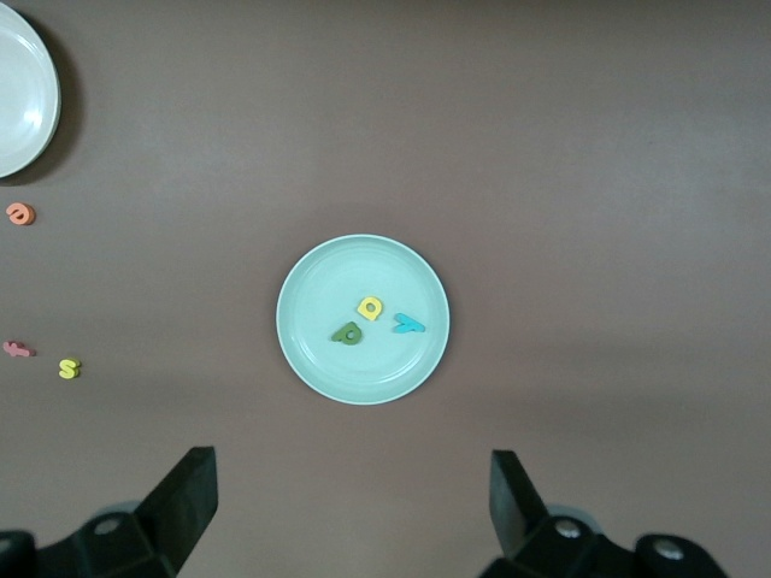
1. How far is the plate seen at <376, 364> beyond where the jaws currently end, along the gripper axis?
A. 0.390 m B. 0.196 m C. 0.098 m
A
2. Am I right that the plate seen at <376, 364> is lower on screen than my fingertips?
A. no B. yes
A
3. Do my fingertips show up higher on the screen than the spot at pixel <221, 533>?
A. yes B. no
A
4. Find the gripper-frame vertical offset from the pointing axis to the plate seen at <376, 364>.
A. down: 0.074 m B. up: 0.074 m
A
